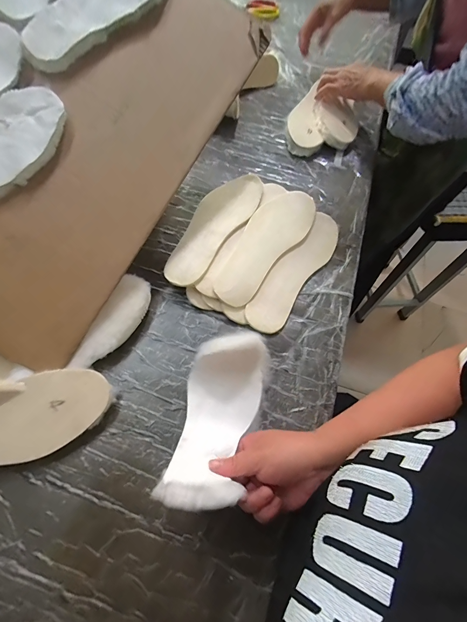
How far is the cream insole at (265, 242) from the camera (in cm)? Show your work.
Endpoints: (307, 194), (219, 298)
Actual size ≈ 22.1 cm
Size in the image = √((307 - 219)² + (298 - 194)²) = 136 px
Focal length ≈ 320 px
Depth = focal length × actual size / size in the image = 320 × 22.1 / 136 = 52.0 cm
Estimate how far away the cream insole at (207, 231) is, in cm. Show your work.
Endpoints: (254, 175), (167, 281)
Actual size ≈ 22.5 cm
Size in the image = √((254 - 167)² + (281 - 175)²) = 137 px
Depth = focal length × actual size / size in the image = 320 × 22.5 / 137 = 52.6 cm
